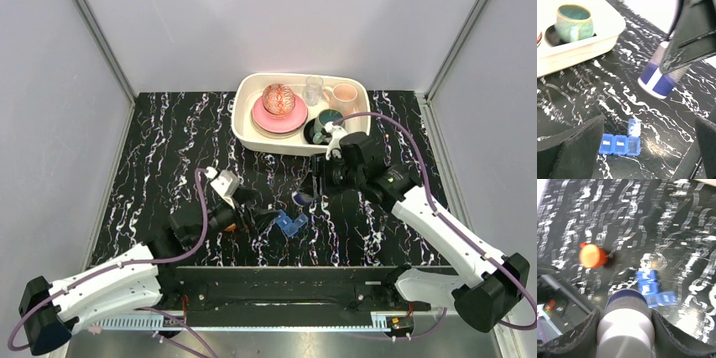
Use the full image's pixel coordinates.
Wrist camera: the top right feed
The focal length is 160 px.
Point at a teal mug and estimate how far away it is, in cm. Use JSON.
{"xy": [575, 22], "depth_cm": 41.9}
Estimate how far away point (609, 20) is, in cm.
53.3
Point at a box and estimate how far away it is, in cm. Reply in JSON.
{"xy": [658, 80], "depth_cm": 20.9}
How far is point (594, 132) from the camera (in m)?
0.12
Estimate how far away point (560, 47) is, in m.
0.35
